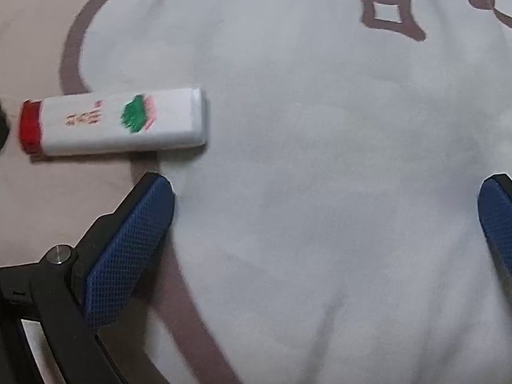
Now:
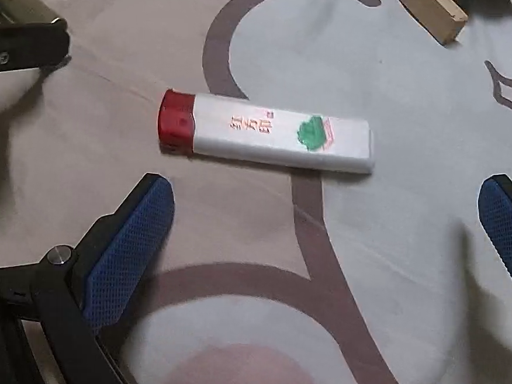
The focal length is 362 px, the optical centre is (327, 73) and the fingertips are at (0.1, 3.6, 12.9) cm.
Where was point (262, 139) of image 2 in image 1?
[92, 130]
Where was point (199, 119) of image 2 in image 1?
[44, 123]
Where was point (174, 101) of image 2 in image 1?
[28, 112]
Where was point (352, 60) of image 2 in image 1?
[190, 26]
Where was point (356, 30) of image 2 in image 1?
out of view
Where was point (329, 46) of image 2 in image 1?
[170, 19]
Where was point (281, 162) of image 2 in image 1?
[117, 149]
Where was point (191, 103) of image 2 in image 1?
[38, 110]
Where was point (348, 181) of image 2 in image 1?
[186, 157]
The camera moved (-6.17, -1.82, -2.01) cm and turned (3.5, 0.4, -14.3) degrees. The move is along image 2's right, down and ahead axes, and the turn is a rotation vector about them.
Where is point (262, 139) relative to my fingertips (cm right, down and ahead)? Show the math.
Same point in image 1: (92, 130)
Lens distortion: too large to triangulate
Depth by eye: about 12.2 cm
Right of the camera = (x - centre x) * depth / focal length = (262 - 327) * 12.2 / 362 = -2.2 cm
Down from the camera = (y - centre y) * depth / focal length = (139 - 73) * 12.2 / 362 = 2.2 cm
From the fingertips = (right, down, depth) - fingertips = (-2.2, 2.2, 12.2) - (0.1, 3.6, 12.9) = (-2.3, -1.4, -0.7) cm
Between the fingers? maybe
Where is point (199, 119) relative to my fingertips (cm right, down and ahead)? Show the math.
Same point in image 1: (44, 123)
Lens distortion: too large to triangulate
Depth by eye: about 12.1 cm
Right of the camera: about -4.5 cm
Down from the camera: about 1.6 cm
From the fingertips = (right, down, depth) - fingertips = (-4.5, 1.6, 12.1) - (0.1, 3.6, 12.9) = (-4.6, -2.0, -0.8) cm
Between the fingers? no
